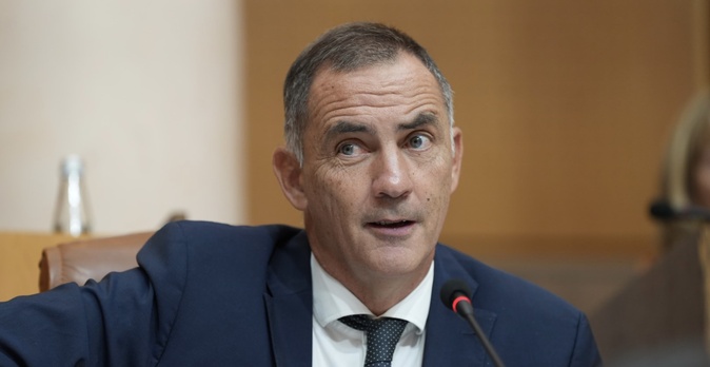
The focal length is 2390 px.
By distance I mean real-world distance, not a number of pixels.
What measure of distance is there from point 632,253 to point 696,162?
6.64 m

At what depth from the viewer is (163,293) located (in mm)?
5945

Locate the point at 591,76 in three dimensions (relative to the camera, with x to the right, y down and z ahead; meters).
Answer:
(1.75, -0.79, 17.72)

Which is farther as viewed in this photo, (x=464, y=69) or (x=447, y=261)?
(x=464, y=69)

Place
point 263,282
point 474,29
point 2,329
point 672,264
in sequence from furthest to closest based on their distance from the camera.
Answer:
point 474,29 > point 672,264 > point 263,282 > point 2,329

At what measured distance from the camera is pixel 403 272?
600 centimetres

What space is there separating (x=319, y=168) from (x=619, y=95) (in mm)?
11761

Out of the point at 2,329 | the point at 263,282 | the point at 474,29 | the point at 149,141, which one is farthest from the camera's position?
the point at 474,29

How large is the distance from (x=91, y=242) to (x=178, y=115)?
442 cm

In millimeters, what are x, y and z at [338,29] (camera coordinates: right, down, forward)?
(-44, -412, 6387)

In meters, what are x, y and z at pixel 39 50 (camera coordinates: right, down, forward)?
(-1.38, -0.58, 10.42)

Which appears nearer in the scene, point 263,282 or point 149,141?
point 263,282

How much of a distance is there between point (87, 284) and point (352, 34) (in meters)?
1.00

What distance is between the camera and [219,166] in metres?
11.3

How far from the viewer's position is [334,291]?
20.7ft

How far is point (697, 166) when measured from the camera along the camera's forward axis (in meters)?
10.8

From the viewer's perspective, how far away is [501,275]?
22.2ft

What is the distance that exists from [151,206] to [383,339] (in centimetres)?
475

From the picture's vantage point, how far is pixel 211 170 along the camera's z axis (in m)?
11.2

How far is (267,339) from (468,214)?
11.5 m

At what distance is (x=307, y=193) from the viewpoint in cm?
640

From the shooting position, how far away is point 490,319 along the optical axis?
6.39 m

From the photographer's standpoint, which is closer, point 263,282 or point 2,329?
point 2,329
